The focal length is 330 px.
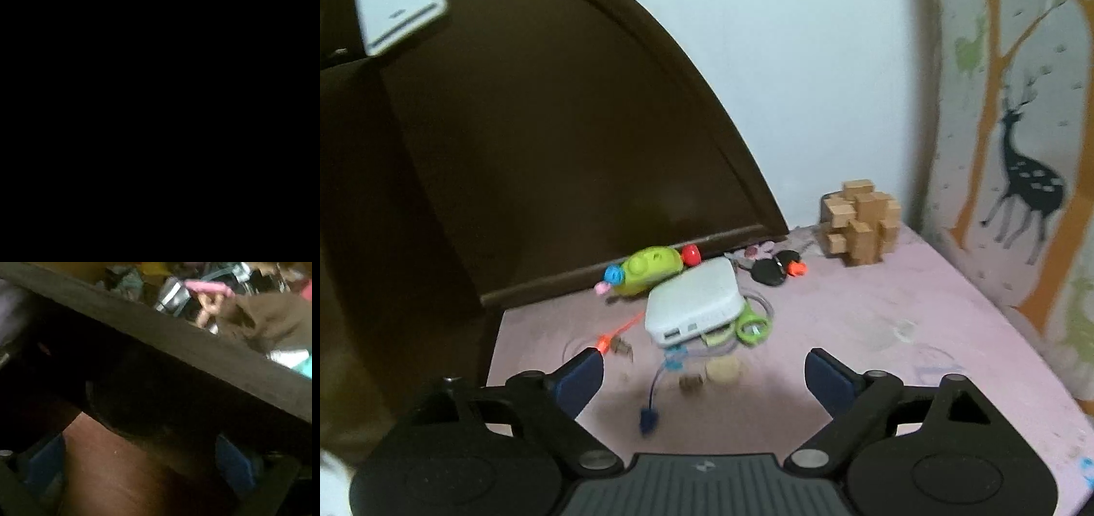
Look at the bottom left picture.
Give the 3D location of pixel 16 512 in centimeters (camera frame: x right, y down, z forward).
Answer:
(-2.9, 2.7, 6.2)

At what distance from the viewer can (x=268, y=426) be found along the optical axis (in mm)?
134

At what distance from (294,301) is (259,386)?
0.212 m

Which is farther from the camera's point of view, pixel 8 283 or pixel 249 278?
pixel 249 278

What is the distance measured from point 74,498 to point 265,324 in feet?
1.359

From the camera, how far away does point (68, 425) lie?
23.05 inches

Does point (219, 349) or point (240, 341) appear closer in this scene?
point (219, 349)

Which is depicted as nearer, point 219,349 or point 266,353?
point 219,349

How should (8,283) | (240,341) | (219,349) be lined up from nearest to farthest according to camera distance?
(219,349), (8,283), (240,341)

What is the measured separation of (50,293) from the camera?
176 millimetres

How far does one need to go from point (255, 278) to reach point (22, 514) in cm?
33.8

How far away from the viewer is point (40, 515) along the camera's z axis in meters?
0.062

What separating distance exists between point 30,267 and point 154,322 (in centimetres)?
10.4

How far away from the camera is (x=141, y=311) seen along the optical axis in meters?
0.155

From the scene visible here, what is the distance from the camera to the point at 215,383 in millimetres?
136

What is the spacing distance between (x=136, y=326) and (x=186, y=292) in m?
0.186

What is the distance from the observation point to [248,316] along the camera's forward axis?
0.896 feet

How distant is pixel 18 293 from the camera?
7.73 inches

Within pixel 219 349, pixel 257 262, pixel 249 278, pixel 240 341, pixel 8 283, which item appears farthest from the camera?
pixel 257 262

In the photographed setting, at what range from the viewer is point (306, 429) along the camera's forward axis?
12.0cm

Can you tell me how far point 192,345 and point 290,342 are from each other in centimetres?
18.4

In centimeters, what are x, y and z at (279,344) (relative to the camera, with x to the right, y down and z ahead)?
(11.4, -3.9, 28.5)

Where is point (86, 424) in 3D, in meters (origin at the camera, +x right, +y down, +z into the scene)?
(-0.124, 0.066, 0.587)
